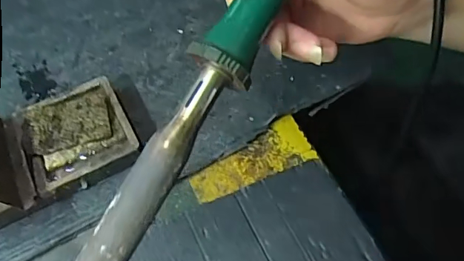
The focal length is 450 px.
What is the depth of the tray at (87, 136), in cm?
31.8
